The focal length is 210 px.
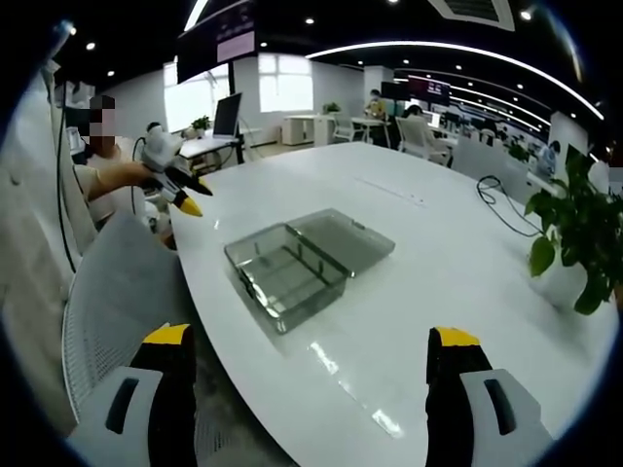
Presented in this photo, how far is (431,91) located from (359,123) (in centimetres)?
145.7

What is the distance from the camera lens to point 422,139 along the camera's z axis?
5.425 ft

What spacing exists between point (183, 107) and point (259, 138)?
2017 mm

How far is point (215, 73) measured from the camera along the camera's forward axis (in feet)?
9.960

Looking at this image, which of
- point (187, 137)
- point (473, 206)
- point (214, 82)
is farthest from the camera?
point (214, 82)

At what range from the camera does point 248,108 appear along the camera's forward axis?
12.819ft

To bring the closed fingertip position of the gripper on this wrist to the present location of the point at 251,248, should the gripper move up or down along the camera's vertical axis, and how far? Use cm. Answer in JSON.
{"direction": "up", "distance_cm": 4.4}

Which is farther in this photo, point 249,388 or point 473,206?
point 473,206

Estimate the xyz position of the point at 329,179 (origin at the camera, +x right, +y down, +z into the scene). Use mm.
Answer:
(57, -193, 655)

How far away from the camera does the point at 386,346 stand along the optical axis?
0.215 m

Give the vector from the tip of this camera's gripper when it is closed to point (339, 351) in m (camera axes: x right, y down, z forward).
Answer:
(0.028, 0.072, 0.090)

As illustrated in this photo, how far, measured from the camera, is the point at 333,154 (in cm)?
95.1

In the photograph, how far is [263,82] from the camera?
12.246 feet

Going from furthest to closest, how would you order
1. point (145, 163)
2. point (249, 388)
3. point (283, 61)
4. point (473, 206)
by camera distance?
1. point (283, 61)
2. point (473, 206)
3. point (145, 163)
4. point (249, 388)

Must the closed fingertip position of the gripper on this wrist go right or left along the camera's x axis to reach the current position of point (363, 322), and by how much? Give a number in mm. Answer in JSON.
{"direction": "right", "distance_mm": 63}

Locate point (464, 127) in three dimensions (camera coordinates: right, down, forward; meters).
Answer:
(4.430, -3.202, 4.102)

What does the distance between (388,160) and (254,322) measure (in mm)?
909

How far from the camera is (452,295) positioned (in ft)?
0.874

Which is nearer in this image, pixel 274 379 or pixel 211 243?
pixel 274 379

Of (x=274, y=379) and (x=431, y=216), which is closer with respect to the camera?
(x=274, y=379)

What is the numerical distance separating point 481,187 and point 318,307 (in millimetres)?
910

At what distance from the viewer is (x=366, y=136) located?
3.279 m

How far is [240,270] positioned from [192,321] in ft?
0.419

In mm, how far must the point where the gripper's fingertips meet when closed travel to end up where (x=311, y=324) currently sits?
132

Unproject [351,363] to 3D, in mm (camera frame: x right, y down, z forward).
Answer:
(46, 143, 202)

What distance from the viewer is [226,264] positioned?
0.341m

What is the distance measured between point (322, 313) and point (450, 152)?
8.275ft
